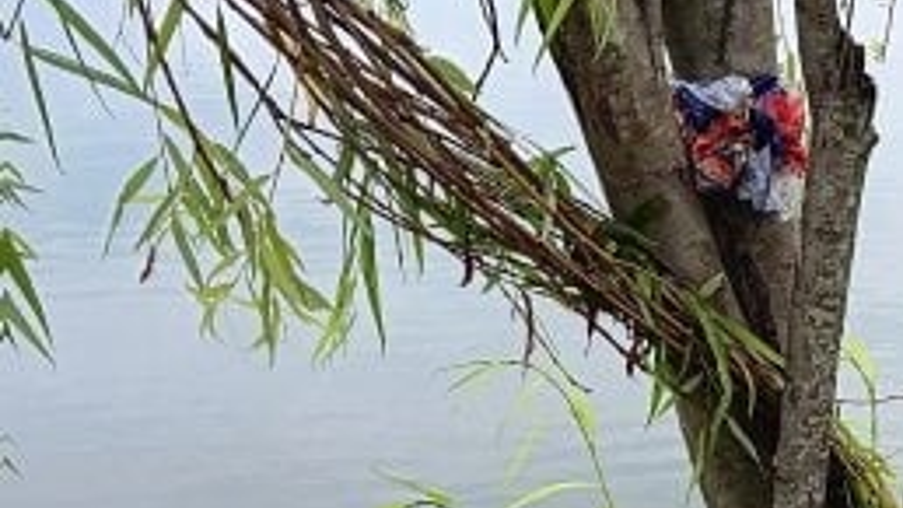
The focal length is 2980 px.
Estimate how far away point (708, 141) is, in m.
2.00
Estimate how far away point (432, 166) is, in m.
1.95
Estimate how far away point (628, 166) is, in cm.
198.9
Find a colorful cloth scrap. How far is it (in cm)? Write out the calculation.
Position in the image: (747, 141)
Edge pixels: (698, 85), (799, 204)
Span in the image = sqrt((799 - 698)**2 + (204 - 85)**2) = 156 px
Actual span ~ 10.5 cm
Distance = focal length * actual span / span in the image = 2980 * 10.5 / 156 = 200.6 cm
